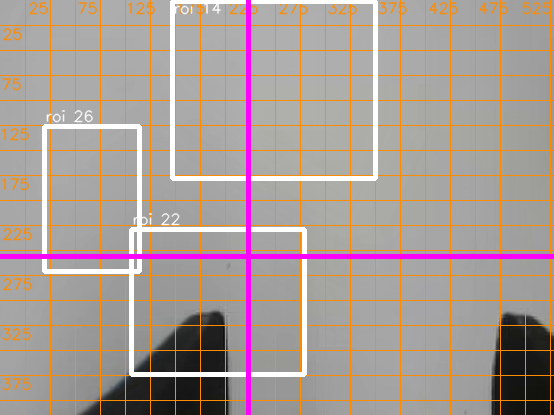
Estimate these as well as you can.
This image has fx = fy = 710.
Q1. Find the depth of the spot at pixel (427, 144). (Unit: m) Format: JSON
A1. {"result_m": 0.359}

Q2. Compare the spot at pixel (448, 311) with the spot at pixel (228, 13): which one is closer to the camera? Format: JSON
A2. {"result": "spot at pixel (448, 311)"}

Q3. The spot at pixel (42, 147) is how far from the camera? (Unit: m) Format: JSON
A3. {"result_m": 0.359}

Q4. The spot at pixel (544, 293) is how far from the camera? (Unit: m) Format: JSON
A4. {"result_m": 0.320}

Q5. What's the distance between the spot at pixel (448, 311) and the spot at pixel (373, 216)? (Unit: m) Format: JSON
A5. {"result_m": 0.057}

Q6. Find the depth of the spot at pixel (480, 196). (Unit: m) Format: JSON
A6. {"result_m": 0.343}

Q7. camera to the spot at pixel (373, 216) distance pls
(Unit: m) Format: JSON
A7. {"result_m": 0.338}

